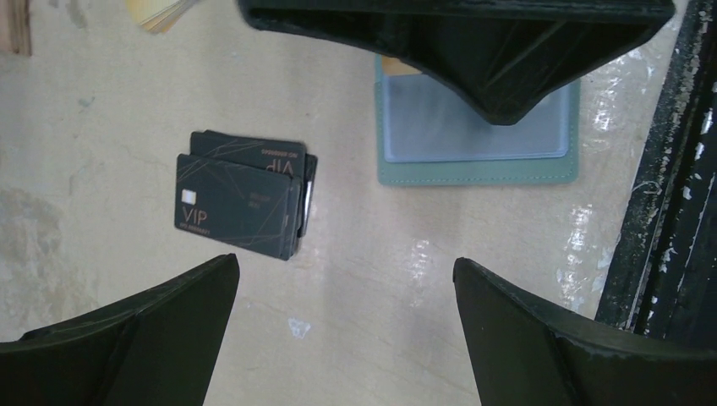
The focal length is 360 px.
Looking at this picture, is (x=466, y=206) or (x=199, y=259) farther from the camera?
(x=199, y=259)

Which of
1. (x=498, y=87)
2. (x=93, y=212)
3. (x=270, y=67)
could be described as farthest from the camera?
(x=93, y=212)

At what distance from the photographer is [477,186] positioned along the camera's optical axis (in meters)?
0.21

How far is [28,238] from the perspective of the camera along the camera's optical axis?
319mm

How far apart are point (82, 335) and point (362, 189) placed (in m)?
0.17

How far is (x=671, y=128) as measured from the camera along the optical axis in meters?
0.18

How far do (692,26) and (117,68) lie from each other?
34.4 cm

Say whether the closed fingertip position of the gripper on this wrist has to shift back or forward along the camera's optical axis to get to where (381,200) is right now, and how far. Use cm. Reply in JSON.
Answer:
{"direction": "forward", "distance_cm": 7.6}

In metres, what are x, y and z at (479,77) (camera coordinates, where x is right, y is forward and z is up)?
(0.040, 0.124, 0.044)

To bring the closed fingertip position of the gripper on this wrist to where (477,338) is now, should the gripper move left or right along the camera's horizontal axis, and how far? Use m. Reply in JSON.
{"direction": "right", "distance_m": 0.045}

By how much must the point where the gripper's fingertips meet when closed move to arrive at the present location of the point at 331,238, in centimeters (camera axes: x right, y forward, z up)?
(-1.3, 9.1, 0.3)

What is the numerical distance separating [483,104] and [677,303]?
157mm

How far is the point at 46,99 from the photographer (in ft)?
0.93

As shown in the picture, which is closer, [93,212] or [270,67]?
[270,67]

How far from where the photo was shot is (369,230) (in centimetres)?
23.1

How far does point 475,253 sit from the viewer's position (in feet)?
0.71

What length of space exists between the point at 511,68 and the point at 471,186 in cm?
9.6

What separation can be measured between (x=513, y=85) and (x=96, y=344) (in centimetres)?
13.9

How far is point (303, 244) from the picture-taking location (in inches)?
9.67

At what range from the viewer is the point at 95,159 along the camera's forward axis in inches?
11.04

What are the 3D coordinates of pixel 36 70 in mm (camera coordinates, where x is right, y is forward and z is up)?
(-254, 279, 105)

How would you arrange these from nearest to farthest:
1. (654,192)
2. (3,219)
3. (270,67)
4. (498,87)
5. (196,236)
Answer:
(498,87) < (654,192) < (270,67) < (196,236) < (3,219)

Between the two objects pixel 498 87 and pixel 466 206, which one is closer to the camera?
pixel 498 87

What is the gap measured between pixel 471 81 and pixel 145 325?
121mm

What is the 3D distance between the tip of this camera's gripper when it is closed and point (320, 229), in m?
0.09

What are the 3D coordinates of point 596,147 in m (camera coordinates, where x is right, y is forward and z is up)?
(0.121, 0.188, 0.031)

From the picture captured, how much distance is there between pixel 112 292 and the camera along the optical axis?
0.995 ft
